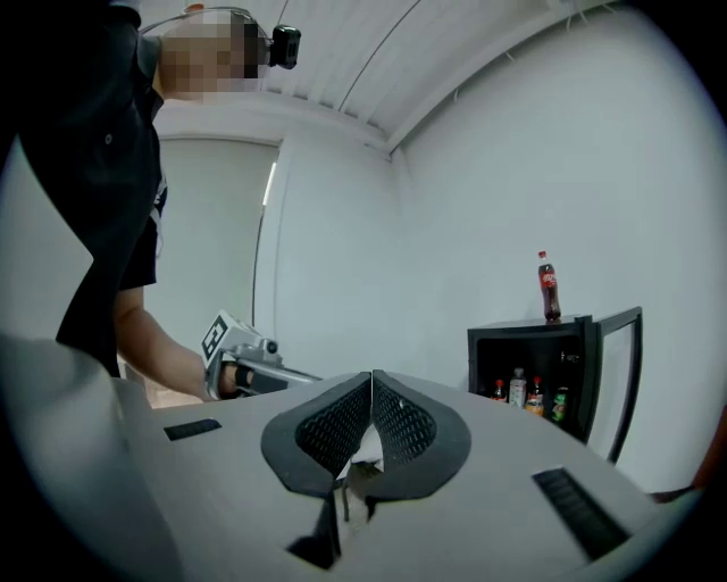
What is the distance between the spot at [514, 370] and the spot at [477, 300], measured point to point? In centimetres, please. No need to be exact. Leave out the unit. 42
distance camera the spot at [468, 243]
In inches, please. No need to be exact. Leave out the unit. 36
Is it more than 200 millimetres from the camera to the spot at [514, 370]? yes
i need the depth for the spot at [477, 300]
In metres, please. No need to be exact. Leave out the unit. 0.85
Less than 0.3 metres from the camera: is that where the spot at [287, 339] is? no
